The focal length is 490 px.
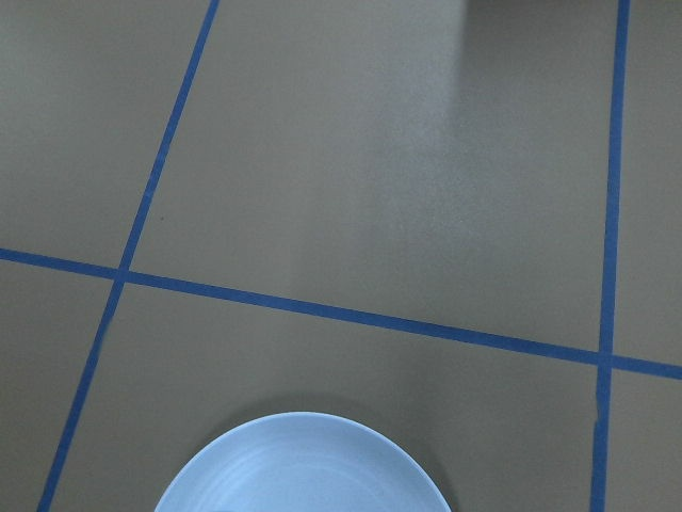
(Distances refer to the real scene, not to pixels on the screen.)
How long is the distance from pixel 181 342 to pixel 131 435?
0.081 meters

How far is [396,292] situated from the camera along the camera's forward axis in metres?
0.407

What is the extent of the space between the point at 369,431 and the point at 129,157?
0.333m

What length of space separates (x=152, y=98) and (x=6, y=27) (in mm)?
207

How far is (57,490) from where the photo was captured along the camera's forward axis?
0.386m

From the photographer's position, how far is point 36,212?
0.462 meters

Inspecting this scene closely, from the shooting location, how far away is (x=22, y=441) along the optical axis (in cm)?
40.0

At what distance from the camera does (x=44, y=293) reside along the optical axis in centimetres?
43.6

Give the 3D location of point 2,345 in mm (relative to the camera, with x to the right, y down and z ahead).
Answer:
(-295, 79, 426)

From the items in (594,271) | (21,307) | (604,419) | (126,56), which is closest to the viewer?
(604,419)

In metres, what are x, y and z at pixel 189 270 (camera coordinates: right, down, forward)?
(-0.134, 0.014, 0.430)

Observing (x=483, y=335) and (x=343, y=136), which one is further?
(x=343, y=136)

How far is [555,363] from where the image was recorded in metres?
0.378

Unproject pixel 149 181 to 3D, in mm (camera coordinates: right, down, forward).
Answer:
(-180, -68, 459)

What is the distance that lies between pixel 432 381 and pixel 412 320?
4.9 centimetres

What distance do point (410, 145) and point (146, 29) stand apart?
0.306 metres

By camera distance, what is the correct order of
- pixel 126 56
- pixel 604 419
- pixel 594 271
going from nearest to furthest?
pixel 604 419, pixel 594 271, pixel 126 56

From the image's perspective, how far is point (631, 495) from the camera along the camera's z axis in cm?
34.8

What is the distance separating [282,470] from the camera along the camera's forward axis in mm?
369

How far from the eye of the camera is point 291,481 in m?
0.369

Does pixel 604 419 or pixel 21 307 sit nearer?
pixel 604 419

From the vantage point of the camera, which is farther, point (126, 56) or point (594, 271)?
point (126, 56)

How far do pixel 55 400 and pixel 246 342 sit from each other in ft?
0.543
